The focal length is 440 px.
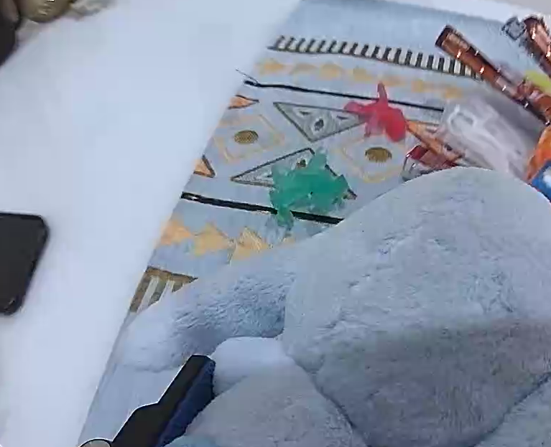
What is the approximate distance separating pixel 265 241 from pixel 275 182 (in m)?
0.050

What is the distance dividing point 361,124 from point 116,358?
0.246m

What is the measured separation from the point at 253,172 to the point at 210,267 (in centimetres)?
8.2

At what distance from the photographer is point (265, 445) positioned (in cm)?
7.3

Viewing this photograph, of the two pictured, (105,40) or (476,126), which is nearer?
(476,126)

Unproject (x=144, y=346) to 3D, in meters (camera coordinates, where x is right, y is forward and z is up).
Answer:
(-0.038, 0.118, -0.034)

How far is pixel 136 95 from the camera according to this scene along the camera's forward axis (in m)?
0.398

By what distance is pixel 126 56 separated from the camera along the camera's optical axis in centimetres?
44.9

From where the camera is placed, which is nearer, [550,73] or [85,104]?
[550,73]

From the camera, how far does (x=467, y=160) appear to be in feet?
0.987

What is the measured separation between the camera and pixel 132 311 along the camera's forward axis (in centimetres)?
26.1

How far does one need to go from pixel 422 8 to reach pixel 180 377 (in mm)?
503

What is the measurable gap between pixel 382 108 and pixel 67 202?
0.265m

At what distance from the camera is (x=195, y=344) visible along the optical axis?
0.369 feet

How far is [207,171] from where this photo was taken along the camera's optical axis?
0.323 m

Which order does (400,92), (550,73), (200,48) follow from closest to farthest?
(550,73)
(400,92)
(200,48)

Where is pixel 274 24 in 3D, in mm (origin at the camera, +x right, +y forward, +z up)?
(-9, 453, 219)

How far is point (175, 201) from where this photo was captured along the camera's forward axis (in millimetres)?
308

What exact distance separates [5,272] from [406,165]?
307mm

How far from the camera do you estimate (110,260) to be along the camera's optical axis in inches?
11.30

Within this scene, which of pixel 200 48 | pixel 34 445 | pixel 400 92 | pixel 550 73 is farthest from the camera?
pixel 200 48

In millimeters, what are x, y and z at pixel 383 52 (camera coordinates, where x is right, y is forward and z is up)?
(101, 402, 169)

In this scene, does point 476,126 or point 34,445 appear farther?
point 476,126
